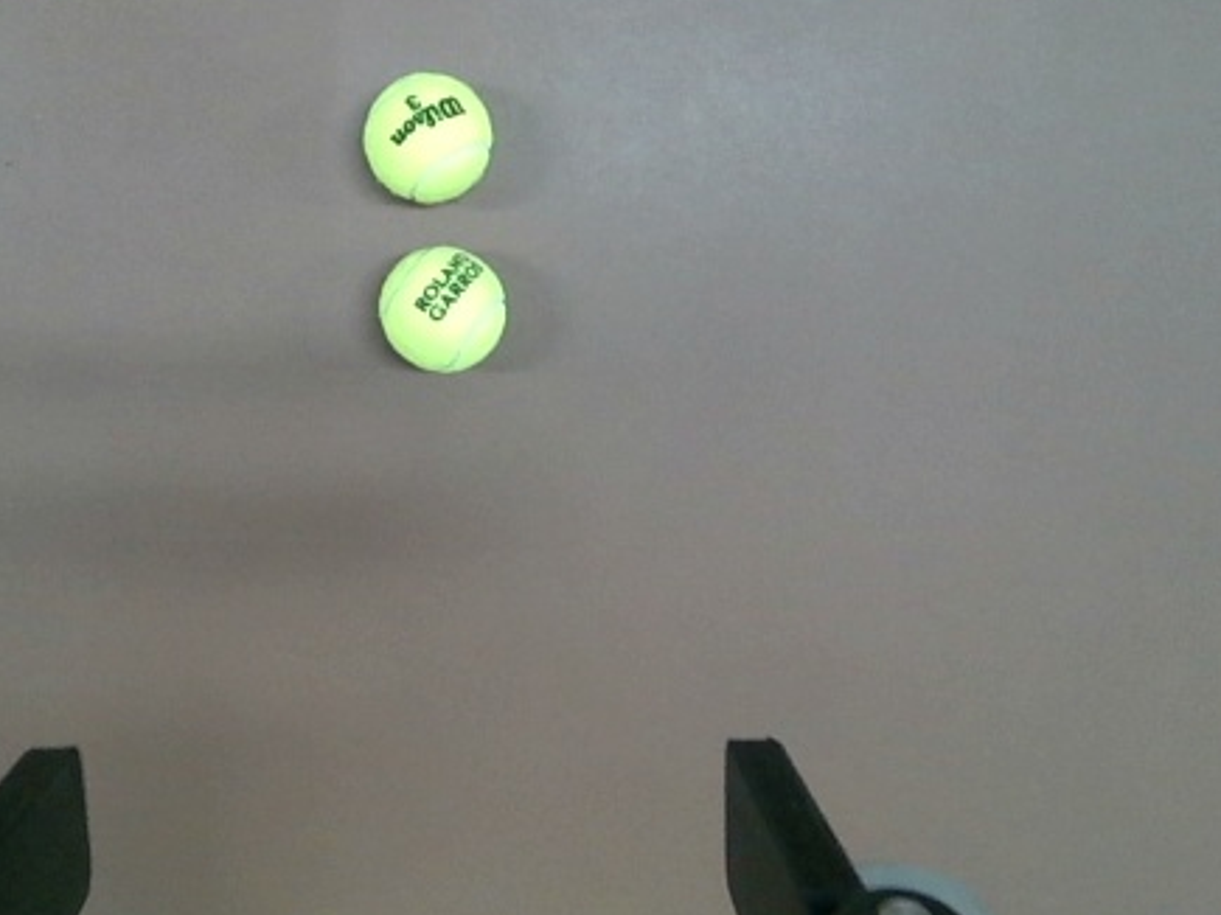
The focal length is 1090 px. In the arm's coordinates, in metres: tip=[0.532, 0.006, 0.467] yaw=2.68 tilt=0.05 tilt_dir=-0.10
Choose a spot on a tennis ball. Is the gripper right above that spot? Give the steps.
Tennis ball: at (444, 312)
Spot straight below the gripper: (487, 361)
Error right in the image ≈ -0.020 m
Error up in the image ≈ 0.034 m
Image right, in the arm's axes = (cos(yaw), sin(yaw)) = (cos(2.68), sin(2.68)) = (-0.895, 0.445)
Image up, in the arm's axes = (-sin(yaw), cos(yaw)) = (-0.445, -0.895)
Move = error right × image right + error up × image up = -0.020 × (-0.895, 0.445) + 0.034 × (-0.445, -0.895) = (0.003, -0.039) m
Goal = tip + move = (0.532, 0.006) + (0.003, -0.039) = (0.535, -0.033) m
Length of the move = √(0.003² + (-0.039)²) = 0.039 m
Lined up (within 0.02 m)? 0.039 ≥ 0.02, so no
